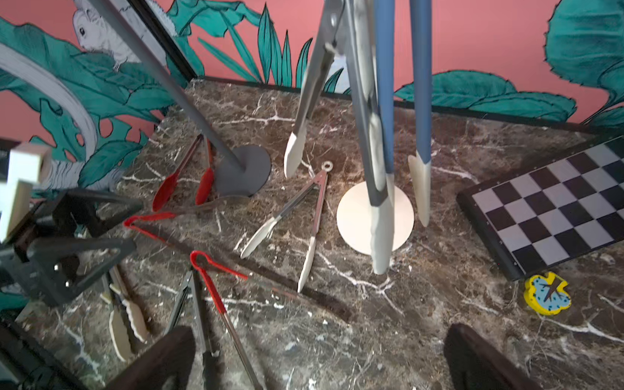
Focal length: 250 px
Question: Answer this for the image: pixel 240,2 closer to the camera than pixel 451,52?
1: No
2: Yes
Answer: 1: No

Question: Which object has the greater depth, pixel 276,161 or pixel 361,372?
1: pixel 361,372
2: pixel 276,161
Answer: 2: pixel 276,161

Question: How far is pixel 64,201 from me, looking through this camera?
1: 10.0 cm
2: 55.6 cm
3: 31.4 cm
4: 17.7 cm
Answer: 3: 31.4 cm

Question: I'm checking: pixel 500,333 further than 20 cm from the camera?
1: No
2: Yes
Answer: 2: Yes

